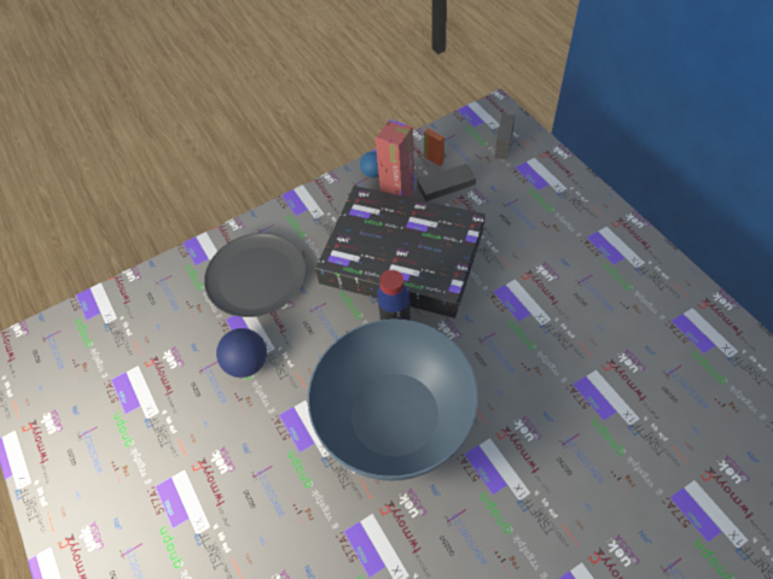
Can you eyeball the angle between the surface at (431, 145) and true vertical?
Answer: about 0°
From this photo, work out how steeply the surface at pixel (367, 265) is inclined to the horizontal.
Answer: about 0°
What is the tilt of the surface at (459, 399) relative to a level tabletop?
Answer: about 49°
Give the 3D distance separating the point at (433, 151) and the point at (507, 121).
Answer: about 13.3 centimeters
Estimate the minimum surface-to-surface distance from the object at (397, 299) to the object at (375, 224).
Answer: about 1.1 centimeters
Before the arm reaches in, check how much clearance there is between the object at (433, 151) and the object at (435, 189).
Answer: about 2.5 centimeters
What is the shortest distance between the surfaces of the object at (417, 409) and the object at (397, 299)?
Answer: about 1.4 centimeters
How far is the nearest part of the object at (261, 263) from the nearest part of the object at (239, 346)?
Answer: about 3.6 centimeters
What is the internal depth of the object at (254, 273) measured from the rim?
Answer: about 1.0 centimeters
